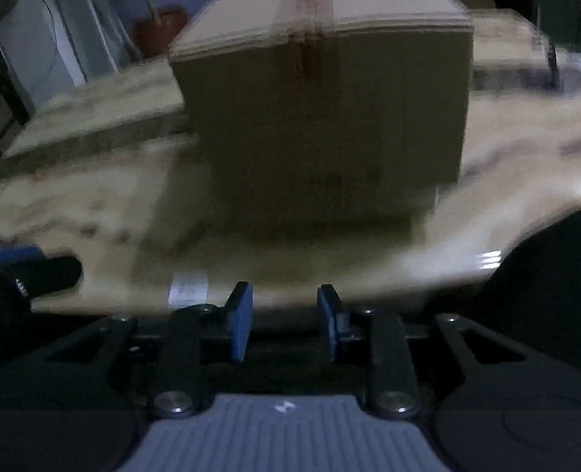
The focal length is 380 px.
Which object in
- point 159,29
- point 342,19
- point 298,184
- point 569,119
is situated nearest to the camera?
point 342,19

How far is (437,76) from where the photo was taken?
24.0 centimetres

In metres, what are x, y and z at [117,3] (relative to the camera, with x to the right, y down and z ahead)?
(-0.826, -1.084, 1.404)

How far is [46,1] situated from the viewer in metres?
1.056

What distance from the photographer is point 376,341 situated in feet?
0.262

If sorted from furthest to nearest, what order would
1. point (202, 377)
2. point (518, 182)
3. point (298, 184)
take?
point (518, 182) > point (298, 184) > point (202, 377)

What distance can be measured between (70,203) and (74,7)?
3.887ft

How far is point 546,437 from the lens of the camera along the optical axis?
42mm

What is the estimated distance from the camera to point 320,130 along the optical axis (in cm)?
28.5

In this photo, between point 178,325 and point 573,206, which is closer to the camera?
point 178,325

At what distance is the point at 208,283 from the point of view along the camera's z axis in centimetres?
39.3

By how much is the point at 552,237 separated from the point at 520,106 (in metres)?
0.450

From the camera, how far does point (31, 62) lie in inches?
46.98

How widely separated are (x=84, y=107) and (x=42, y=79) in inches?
33.91

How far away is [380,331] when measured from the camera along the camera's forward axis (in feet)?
0.278

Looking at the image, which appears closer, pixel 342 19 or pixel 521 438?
pixel 521 438

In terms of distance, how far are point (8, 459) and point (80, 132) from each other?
78.2 cm

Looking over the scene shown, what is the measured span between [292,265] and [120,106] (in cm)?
56.5

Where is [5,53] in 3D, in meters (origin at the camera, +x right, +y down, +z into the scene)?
(-1.219, -0.743, 1.127)

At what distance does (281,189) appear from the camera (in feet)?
1.111

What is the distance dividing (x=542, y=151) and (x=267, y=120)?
15.63 inches

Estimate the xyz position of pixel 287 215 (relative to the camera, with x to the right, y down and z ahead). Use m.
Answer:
(-0.003, -0.020, 0.369)

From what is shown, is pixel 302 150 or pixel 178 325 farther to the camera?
pixel 302 150
